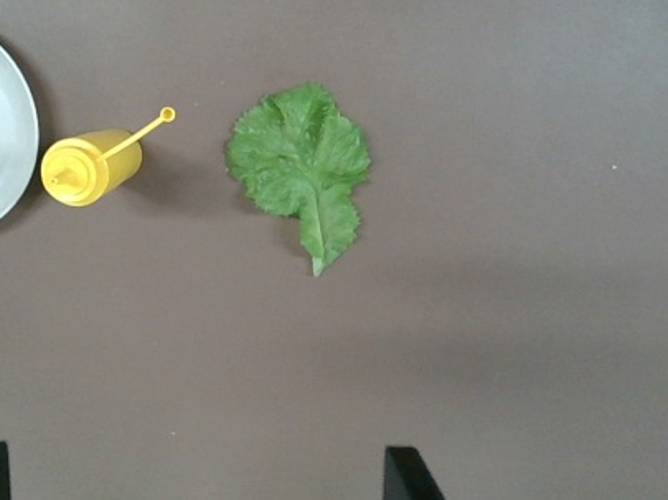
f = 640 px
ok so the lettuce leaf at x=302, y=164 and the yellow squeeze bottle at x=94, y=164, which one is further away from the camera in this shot The lettuce leaf, I'd say.
